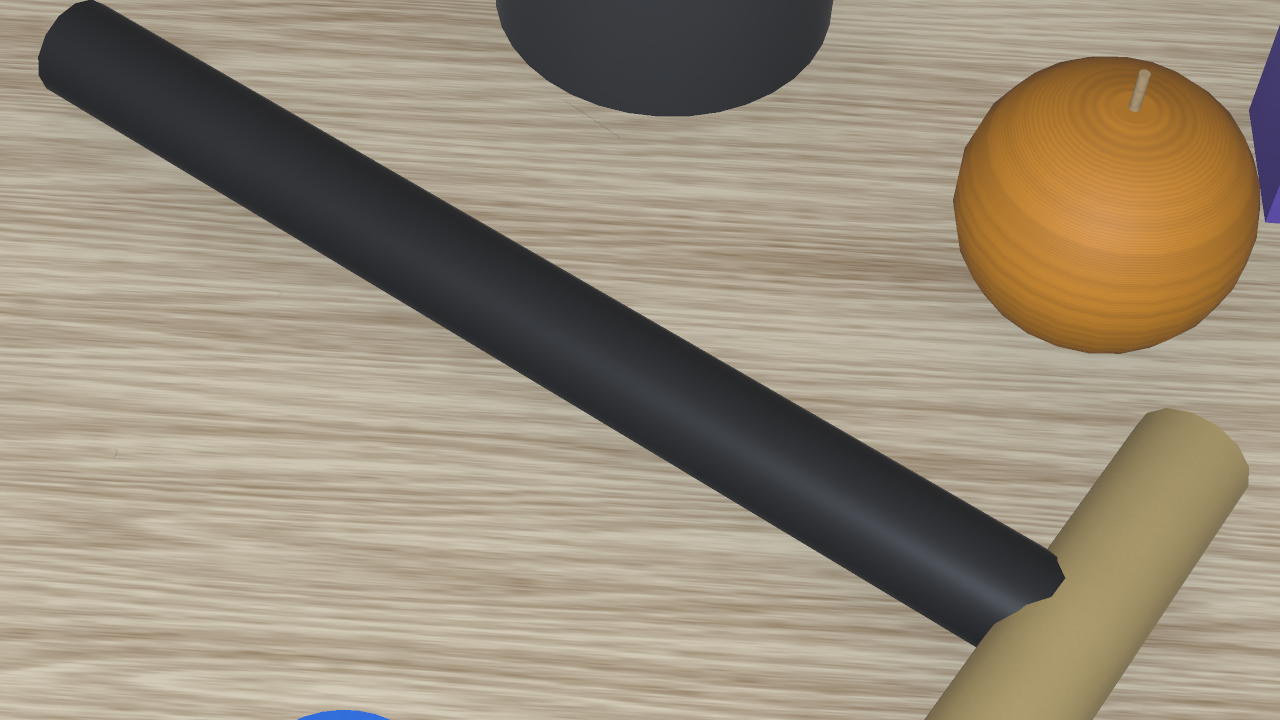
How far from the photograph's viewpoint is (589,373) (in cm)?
48.1

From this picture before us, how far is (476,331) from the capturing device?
0.49 metres

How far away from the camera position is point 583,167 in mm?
546

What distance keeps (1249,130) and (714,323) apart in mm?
152

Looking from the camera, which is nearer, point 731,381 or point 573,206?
point 731,381

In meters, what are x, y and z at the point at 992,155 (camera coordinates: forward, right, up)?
(0.487, 0.077, 0.045)

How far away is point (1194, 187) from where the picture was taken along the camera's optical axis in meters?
0.47

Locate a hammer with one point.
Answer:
(693, 401)

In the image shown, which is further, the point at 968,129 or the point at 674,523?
the point at 968,129

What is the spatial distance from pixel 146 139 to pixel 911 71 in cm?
19.2

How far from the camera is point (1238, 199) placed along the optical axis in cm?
47.9

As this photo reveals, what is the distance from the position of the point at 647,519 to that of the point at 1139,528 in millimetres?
104

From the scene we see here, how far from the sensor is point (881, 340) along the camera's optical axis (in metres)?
0.52

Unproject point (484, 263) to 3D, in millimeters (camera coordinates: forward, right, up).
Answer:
(492, -34, 21)

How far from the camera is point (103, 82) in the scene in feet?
1.73

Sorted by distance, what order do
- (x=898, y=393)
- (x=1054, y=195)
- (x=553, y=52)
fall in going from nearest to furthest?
(x=1054, y=195)
(x=898, y=393)
(x=553, y=52)

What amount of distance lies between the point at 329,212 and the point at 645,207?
0.08 metres

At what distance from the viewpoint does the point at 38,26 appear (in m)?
0.57
